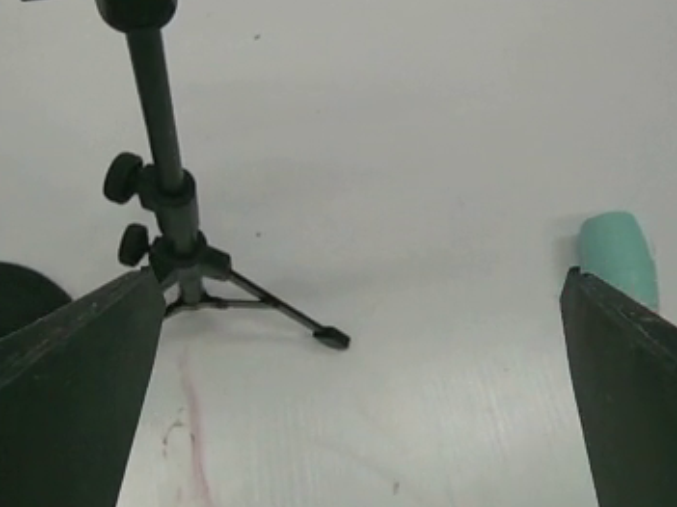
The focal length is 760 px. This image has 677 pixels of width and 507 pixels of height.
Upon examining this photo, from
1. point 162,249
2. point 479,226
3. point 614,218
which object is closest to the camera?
point 162,249

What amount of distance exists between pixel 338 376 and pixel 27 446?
1.184 feet

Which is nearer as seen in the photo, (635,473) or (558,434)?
(635,473)

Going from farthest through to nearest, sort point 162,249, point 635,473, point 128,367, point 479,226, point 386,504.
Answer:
point 479,226
point 386,504
point 162,249
point 128,367
point 635,473

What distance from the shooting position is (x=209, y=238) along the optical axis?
1.570 ft

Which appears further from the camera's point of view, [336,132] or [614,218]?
[336,132]

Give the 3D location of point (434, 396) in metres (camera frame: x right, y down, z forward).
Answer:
(0.059, 0.085, 0.459)

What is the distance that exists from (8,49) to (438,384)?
14.06 inches

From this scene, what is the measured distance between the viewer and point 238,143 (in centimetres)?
50.3

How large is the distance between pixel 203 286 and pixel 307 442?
0.352 feet

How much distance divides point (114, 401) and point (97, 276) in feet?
1.14

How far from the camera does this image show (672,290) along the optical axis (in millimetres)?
501

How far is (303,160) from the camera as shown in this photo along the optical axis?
0.50 meters

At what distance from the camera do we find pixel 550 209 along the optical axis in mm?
513

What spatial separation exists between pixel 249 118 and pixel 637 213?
278mm

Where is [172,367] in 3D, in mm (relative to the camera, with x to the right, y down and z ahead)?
(-95, 65, 449)

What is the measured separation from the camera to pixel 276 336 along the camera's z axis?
46.1 cm

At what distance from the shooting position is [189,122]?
1.655 ft

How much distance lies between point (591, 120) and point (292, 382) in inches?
11.40

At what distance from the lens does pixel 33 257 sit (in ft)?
1.51

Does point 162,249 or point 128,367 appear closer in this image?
point 128,367

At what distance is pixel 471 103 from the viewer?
1.758 ft

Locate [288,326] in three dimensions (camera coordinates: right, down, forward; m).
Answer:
(-0.029, 0.043, 0.464)
